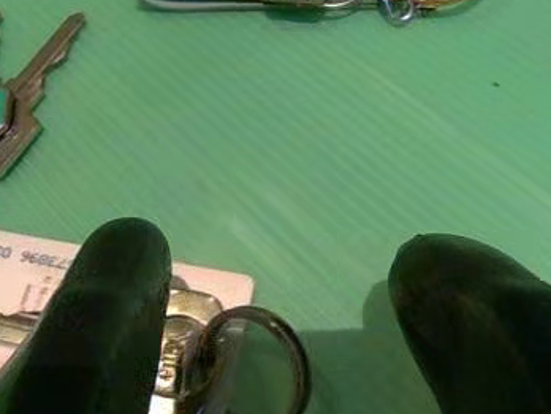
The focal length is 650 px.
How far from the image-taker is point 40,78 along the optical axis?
163mm

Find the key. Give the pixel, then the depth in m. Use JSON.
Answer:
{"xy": [187, 356], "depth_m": 0.116}

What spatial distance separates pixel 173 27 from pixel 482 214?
91 millimetres

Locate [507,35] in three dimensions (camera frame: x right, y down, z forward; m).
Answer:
(0.055, -0.041, 0.156)

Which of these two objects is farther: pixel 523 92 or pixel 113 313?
pixel 523 92

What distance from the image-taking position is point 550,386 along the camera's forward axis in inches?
2.64

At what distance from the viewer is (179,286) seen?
0.427 ft

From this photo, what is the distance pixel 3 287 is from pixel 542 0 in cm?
14.2

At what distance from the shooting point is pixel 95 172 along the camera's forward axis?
150mm

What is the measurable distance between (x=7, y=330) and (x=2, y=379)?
0.06 metres

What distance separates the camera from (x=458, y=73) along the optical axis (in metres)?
0.15

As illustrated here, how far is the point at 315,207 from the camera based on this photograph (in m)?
0.14

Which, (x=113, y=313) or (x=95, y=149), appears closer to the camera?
(x=113, y=313)

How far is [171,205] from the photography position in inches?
5.67

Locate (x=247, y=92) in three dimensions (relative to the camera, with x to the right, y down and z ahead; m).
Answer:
(-0.007, -0.027, 0.156)

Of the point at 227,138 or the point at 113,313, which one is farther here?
the point at 227,138

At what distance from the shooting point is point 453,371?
0.09m

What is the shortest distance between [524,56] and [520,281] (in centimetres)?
8.9
